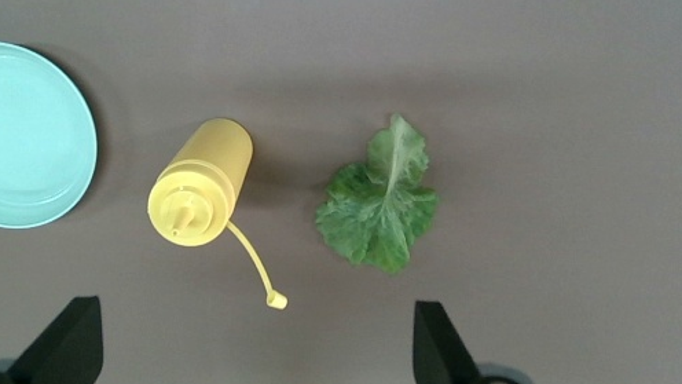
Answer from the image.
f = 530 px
Looking down the gripper's axis, the fingertips are behind the lettuce by 377 mm.
Horizontally, the lettuce is offset from the gripper to the right.
